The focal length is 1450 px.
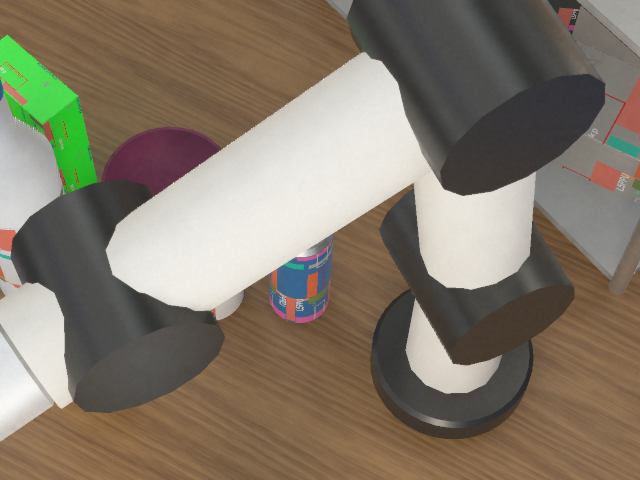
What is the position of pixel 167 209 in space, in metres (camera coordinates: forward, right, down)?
(0.884, -0.093, -0.019)

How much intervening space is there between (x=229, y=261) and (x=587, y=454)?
1.566 feet

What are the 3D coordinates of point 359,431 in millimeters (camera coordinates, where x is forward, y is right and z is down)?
(1226, 33, 162)

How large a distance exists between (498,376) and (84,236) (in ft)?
1.445

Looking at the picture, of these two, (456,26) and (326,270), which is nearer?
(456,26)

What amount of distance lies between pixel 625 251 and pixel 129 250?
50.6 cm

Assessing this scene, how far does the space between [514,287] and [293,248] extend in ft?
0.702

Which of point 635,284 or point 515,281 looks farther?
point 635,284

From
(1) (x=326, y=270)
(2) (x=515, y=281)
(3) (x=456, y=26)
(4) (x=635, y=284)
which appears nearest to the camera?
(3) (x=456, y=26)

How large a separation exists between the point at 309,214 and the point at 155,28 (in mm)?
622

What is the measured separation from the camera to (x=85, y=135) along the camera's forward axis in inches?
48.30

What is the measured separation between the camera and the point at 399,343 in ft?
4.026

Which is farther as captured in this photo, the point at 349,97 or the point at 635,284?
the point at 635,284

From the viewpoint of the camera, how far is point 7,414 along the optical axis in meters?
0.908

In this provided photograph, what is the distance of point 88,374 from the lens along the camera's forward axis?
0.892m

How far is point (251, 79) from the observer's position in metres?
1.392

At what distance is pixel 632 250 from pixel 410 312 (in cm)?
19.5

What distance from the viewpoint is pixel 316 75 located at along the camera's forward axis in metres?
1.396

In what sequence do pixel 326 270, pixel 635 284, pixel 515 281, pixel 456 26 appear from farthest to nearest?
pixel 635 284, pixel 326 270, pixel 515 281, pixel 456 26

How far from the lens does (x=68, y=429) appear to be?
122.1 centimetres

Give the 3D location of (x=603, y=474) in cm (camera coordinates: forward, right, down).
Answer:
(121.3, 23.8, 19.7)

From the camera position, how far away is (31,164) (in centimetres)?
110.0

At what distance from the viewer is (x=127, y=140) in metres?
1.304
